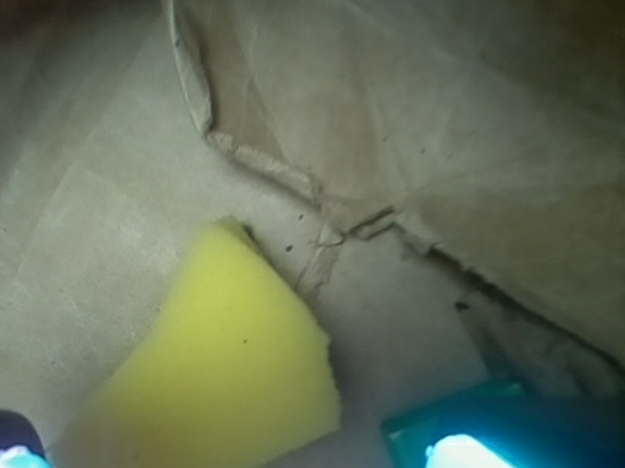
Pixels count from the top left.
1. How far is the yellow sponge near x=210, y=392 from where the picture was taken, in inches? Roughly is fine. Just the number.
3
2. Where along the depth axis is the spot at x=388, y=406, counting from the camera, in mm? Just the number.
115
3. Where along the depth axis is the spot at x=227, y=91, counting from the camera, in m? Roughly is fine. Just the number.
0.11
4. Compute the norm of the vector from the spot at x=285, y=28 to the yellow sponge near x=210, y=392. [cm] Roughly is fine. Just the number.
9
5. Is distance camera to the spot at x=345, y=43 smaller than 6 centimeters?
No.
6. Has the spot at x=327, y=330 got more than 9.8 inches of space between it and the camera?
No.
